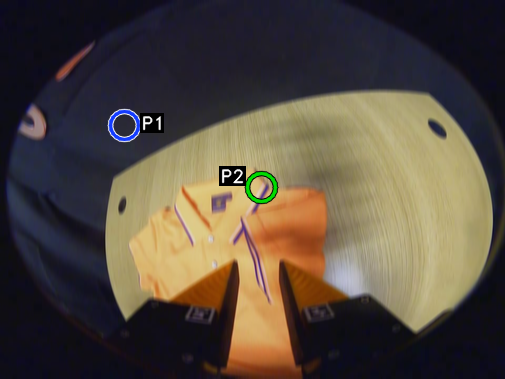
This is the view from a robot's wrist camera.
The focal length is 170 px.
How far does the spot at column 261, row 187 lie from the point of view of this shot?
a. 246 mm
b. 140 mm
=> a. 246 mm
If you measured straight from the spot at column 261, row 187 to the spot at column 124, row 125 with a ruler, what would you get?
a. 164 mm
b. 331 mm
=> b. 331 mm
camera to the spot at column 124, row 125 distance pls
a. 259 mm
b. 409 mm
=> a. 259 mm
